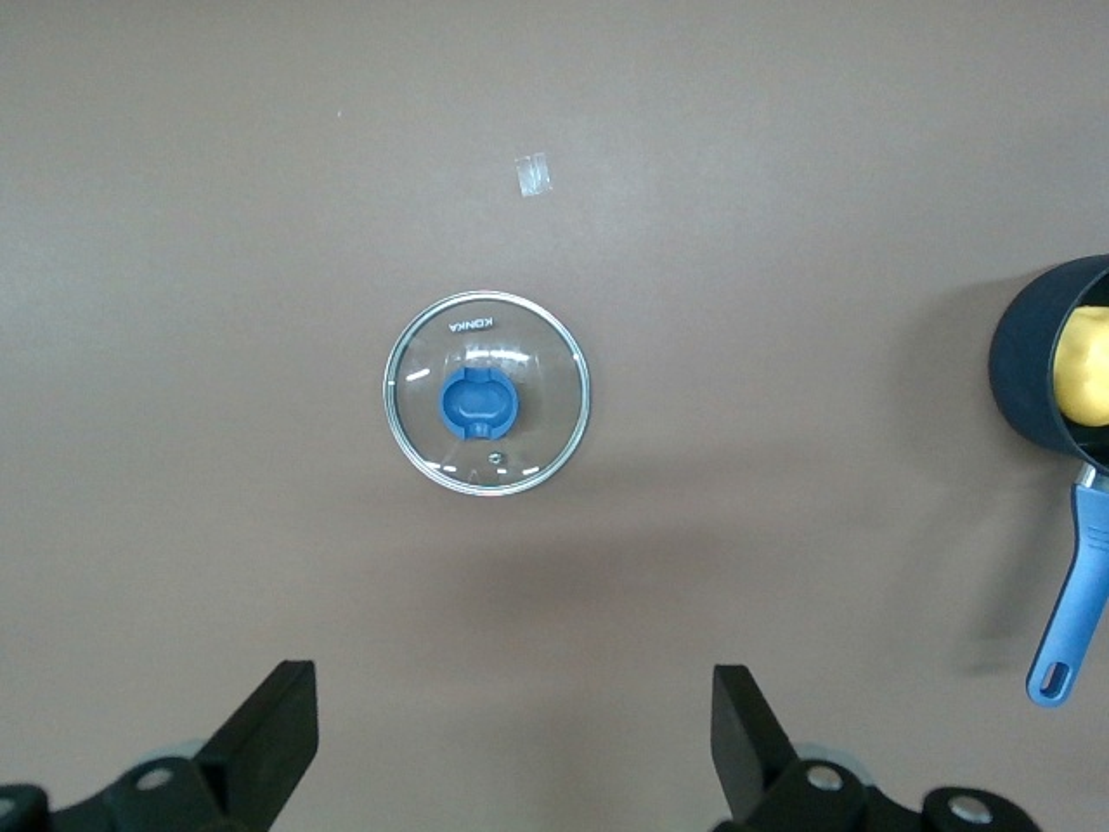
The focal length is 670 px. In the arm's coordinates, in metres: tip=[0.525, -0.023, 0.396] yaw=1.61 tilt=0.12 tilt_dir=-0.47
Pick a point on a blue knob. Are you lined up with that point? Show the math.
Blue knob: at (479, 403)
Spot straight below the gripper: (574, 407)
Gap right in the picture ≈ -0.071 m
Gap up in the picture ≈ 0.012 m
Picture right, in the arm's axes = (cos(yaw), sin(yaw)) = (cos(1.61), sin(1.61)) = (-0.039, 0.999)
Picture up, in the arm's axes = (-sin(yaw), cos(yaw)) = (-0.999, -0.039)
Move = gap right × picture right + gap up × picture up = -0.071 × (-0.039, 0.999) + 0.012 × (-0.999, -0.039) = (-0.009, -0.071) m
Goal = tip + move = (0.525, -0.023) + (-0.009, -0.071) = (0.516, -0.094) m
Distance to move = √((-0.009)² + (-0.071)²) = 0.072 m
Lined up (within 0.02 m)? 0.072 ≥ 0.02, so no
